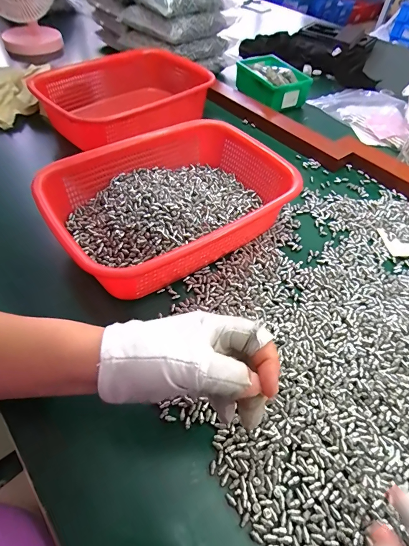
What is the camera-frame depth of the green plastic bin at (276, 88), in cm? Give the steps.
Edges: (236, 62), (305, 100)
Real span parallel to the image plane ≈ 16.7 cm
Span in the image = √((305 - 236)² + (100 - 62)²) = 79 px
Focal length ≈ 320 px
Depth = focal length · real span / span in the image = 320 · 16.7 / 79 = 67.6 cm
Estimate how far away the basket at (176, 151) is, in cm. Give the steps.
Edges: (64, 251), (269, 148)
Real span parallel to the image plane ≈ 28.8 cm
Span in the image = √((269 - 64)² + (251 - 148)²) = 229 px
Depth = focal length · real span / span in the image = 320 · 28.8 / 229 = 40.2 cm
